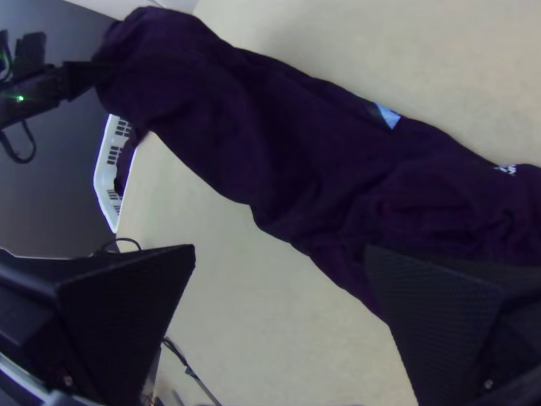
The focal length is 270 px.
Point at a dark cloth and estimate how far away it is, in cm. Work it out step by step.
Position in the image: (351, 179)
Edge pixels: (312, 260), (379, 106)
Size in pixels = √((379 − 312)² + (260 − 106)²) = 168 px
Real size ≈ 17.7 cm
Distance = focal length × real size ÷ size in pixels = 270 × 17.7 ÷ 168 = 28.4 cm
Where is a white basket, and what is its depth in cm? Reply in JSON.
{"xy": [118, 132], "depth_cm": 93.0}
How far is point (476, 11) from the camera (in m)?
0.202
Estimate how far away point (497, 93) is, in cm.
19.3
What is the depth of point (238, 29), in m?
0.445
